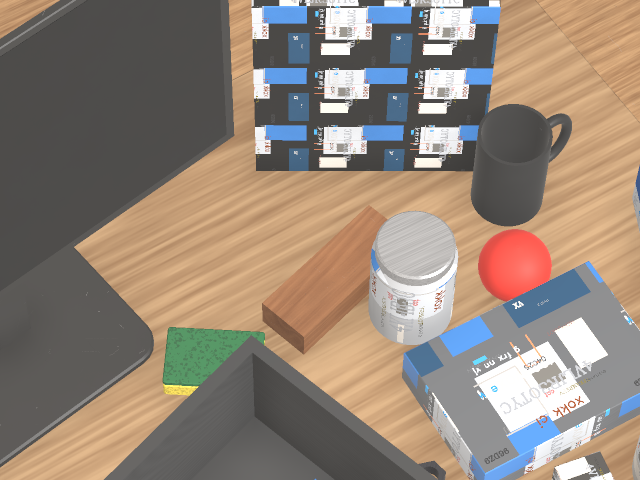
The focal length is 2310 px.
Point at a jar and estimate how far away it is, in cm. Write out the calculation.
Location: (412, 277)
Opposite edges: (370, 275), (455, 280)
Size in the image = sqrt((455 - 370)^2 + (280 - 275)^2) = 85 px
Real size: about 7.4 cm
Distance = focal length * real size / size in the image = 2310 * 7.4 / 85 = 201.1 cm
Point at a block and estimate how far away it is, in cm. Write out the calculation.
Location: (325, 284)
Opposite edges: (278, 333), (372, 244)
Size in the image = sqrt((372 - 278)^2 + (333 - 244)^2) = 129 px
Real size: about 11.9 cm
Distance = focal length * real size / size in the image = 2310 * 11.9 / 129 = 213.1 cm
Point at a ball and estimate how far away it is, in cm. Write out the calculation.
Location: (513, 263)
Opposite edges: (480, 278), (545, 246)
Size in the image = sqrt((545 - 480)^2 + (278 - 246)^2) = 72 px
Real size: about 6.6 cm
Distance = focal length * real size / size in the image = 2310 * 6.6 / 72 = 211.8 cm
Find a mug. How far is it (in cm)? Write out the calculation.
Location: (516, 143)
Opposite edges: (475, 157), (546, 172)
Size in the image = sqrt((546 - 475)^2 + (172 - 157)^2) = 73 px
Real size: about 6.6 cm
Distance = focal length * real size / size in the image = 2310 * 6.6 / 73 = 208.8 cm
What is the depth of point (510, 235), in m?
2.076
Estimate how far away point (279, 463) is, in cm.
202.2
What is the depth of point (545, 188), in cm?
217.9
